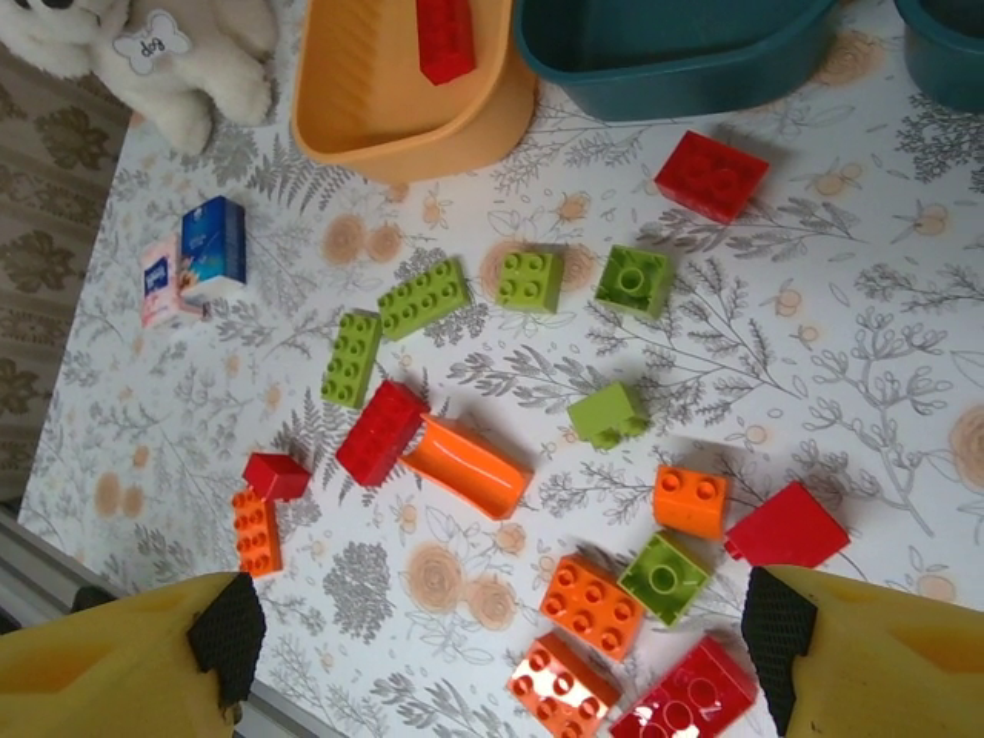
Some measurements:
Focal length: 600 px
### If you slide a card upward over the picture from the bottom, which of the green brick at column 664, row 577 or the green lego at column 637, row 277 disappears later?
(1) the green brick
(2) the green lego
(2)

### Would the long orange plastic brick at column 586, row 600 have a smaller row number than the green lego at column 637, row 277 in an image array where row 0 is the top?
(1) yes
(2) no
(2)

